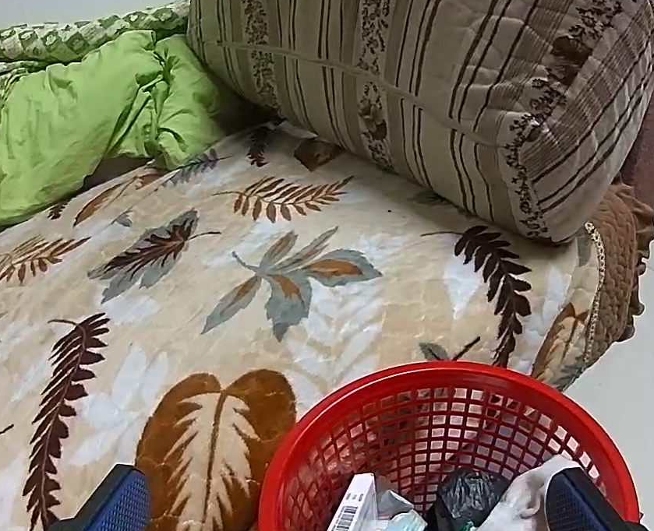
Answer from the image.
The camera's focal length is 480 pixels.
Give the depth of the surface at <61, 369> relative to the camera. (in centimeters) 34.6 cm
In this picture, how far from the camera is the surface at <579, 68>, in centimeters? 32.4 cm
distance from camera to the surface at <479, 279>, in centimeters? 40.8 cm
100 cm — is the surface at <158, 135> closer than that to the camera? yes
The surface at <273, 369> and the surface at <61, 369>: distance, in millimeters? 184 mm
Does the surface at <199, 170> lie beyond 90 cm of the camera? no
